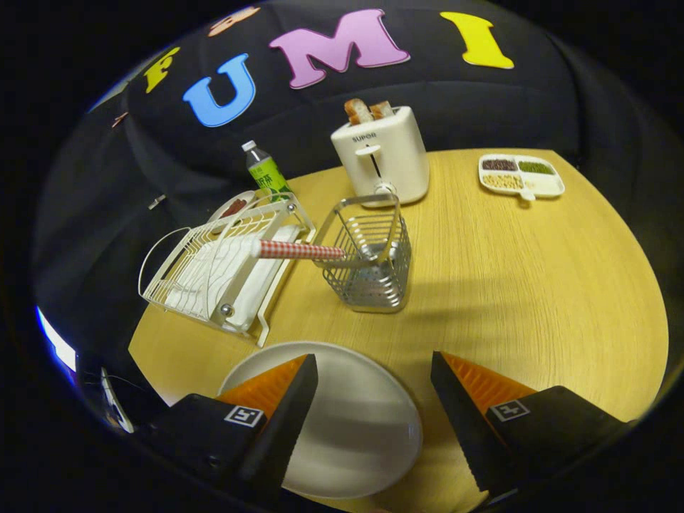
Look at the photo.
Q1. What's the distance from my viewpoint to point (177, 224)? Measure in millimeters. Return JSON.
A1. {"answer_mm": 942}

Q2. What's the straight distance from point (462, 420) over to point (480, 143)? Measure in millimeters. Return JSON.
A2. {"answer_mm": 737}

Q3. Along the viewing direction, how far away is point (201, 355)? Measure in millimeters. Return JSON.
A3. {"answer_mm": 314}

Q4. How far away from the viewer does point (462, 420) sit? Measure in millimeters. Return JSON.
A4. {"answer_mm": 69}

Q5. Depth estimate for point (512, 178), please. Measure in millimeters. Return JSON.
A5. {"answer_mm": 302}

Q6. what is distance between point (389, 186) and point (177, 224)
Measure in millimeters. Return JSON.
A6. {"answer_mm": 1082}

